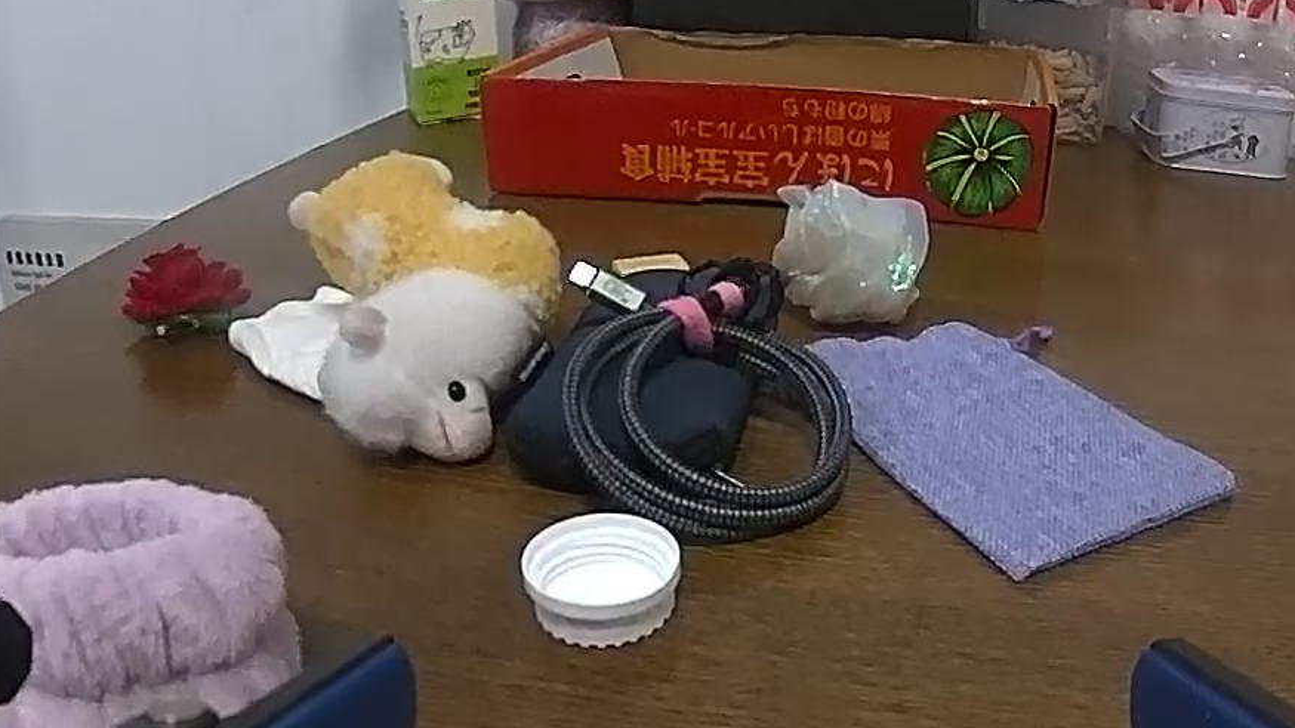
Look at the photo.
Which of the white jar lid located at <597, 577> and the red cardboard box is at the front, depth-wise?
Answer: The white jar lid.
Measure the white jar lid located at <597, 577> to the red cardboard box located at <613, 110>, straight line. (Unit: cm) Round it.
Answer: 39 cm.
Check whether the width of the white jar lid located at <597, 577> is under 7.3 cm. True or false?
Answer: True.
